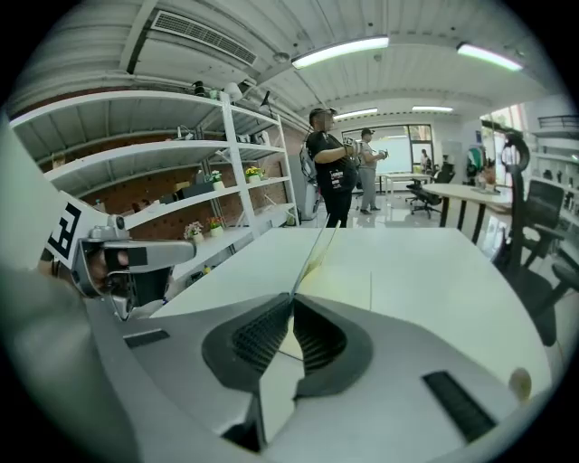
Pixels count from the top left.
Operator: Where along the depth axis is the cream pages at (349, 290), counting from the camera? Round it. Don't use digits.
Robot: Twenty-four centimetres.
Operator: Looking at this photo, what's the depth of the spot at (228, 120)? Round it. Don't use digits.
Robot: One hundred one centimetres.
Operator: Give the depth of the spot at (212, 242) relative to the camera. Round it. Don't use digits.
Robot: One hundred eleven centimetres.
